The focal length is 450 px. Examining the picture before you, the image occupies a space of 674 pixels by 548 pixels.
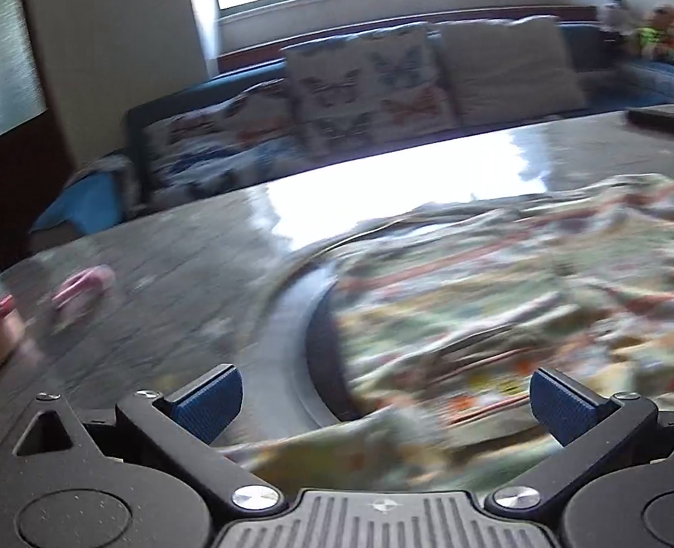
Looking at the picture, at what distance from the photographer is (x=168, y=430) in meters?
0.085

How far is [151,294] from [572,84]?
193.8cm

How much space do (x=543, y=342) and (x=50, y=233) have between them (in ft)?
4.628

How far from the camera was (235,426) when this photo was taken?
25.1 centimetres

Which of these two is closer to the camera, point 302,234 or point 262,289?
point 262,289

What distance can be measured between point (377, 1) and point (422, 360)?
8.409 ft

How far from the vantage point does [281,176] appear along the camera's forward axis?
1586 millimetres

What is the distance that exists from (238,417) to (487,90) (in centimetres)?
179.4

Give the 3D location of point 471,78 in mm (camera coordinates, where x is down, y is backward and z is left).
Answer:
(-814, -1685, -546)

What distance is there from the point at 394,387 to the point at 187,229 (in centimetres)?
35.7

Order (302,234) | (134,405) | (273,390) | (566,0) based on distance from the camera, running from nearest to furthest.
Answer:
1. (134,405)
2. (273,390)
3. (302,234)
4. (566,0)

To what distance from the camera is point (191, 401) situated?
0.364ft

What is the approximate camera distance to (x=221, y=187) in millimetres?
1536

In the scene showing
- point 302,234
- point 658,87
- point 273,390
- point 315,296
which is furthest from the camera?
point 658,87

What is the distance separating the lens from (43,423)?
79mm

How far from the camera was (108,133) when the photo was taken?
1.842 metres

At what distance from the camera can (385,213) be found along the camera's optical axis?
433 mm

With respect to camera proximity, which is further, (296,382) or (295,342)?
(295,342)

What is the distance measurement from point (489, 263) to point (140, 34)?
77.46 inches

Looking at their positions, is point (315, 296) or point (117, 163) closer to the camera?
point (315, 296)

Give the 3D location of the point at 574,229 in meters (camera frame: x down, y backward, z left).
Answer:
(-0.036, -0.333, -0.194)

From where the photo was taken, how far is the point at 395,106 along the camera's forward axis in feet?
5.481

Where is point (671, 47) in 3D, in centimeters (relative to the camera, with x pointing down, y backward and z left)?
(-103.0, -141.5, -148.1)
